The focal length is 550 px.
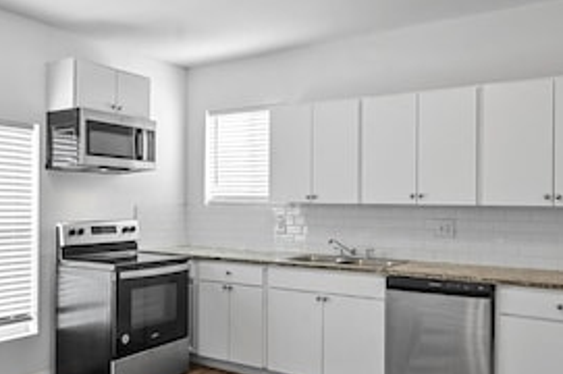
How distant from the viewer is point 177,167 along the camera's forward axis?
16.9 ft

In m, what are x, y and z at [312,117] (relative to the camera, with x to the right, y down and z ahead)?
(0.22, -0.53, 4.26)

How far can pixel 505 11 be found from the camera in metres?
3.86

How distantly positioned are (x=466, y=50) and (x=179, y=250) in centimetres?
283

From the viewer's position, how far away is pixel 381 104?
396 cm

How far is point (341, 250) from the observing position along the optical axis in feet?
14.4

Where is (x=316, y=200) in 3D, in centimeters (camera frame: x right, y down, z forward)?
(25, 11, 423)

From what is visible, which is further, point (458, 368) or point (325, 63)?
point (325, 63)

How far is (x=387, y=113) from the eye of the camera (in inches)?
155

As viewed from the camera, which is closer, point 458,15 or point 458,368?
point 458,368

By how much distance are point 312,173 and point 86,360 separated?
2147 millimetres

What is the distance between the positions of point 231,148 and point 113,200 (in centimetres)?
123

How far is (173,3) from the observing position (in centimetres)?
361

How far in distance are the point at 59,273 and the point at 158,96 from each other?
1.88 meters

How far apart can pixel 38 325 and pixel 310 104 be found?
2.60 meters

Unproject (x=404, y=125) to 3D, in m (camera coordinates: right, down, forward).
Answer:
(0.83, -0.42, 3.87)

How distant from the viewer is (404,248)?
13.7 ft

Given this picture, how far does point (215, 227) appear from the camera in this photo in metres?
5.07

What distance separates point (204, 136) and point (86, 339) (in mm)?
2212

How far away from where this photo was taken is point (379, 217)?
4.28m
